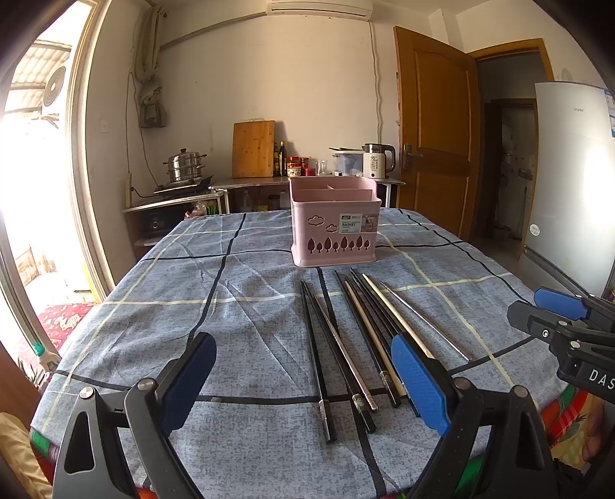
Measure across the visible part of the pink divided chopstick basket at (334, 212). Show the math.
Actual size ≈ 14.3 cm
Opposite edges: (292, 222), (378, 219)
Size in pixels = √((378 − 292)² + (222 − 219)²) = 86 px
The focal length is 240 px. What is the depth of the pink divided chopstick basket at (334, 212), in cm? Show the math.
Distance = focal length × actual size / size in pixels = 240 × 14.3 / 86 = 39.9 cm
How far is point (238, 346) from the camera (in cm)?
23.6
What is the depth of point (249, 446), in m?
0.137
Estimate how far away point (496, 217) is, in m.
2.545
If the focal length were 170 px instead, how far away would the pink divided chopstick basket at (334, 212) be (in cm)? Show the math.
Distance = focal length × actual size / size in pixels = 170 × 14.3 / 86 = 28.3 cm
